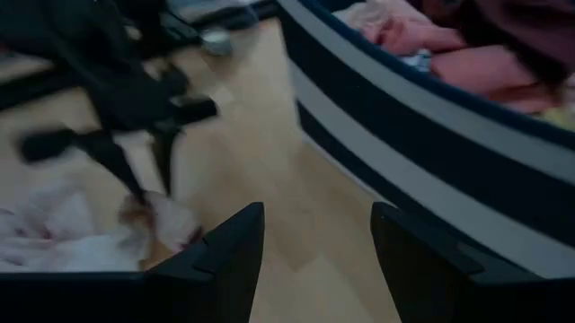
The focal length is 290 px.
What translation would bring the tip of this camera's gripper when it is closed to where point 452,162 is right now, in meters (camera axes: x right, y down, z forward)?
(0.114, -0.018, 0.110)

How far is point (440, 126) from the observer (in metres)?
0.201

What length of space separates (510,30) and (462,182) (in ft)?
0.418

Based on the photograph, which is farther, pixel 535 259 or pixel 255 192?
pixel 255 192

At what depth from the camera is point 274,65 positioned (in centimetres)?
60.5

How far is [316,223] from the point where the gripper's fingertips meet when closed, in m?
0.283

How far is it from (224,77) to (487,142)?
1.650ft

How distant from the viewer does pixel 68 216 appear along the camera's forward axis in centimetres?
39.9

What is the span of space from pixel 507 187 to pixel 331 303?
21.5 centimetres

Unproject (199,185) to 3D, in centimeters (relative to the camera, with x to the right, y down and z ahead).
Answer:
(-13.1, 3.3, 42.6)

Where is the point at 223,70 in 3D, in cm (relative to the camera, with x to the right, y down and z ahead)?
(-13.5, -19.0, 59.9)

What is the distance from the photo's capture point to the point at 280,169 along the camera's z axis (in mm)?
441

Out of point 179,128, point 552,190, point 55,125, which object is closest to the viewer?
point 552,190

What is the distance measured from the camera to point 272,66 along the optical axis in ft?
1.972

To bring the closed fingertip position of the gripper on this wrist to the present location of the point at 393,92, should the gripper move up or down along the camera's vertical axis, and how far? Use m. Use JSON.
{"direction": "up", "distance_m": 0.070}

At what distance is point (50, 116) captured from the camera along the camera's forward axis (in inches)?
20.87

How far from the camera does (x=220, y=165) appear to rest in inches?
17.67

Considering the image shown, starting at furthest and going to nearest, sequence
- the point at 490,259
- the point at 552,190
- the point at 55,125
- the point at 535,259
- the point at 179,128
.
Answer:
1. the point at 55,125
2. the point at 179,128
3. the point at 535,259
4. the point at 552,190
5. the point at 490,259

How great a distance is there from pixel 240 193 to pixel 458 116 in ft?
0.994

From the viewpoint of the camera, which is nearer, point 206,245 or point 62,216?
point 206,245

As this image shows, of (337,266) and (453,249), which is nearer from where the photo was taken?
(453,249)

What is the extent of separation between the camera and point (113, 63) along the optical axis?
27.6cm

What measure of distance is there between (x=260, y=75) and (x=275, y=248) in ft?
1.176

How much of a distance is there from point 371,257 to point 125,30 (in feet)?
1.210

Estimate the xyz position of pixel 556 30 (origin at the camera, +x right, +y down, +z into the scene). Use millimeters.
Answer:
(215, -106, 232)

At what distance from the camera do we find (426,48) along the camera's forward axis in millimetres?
250

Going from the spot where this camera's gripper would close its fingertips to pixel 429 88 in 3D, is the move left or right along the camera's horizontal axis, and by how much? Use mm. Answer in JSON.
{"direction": "right", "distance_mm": 78}
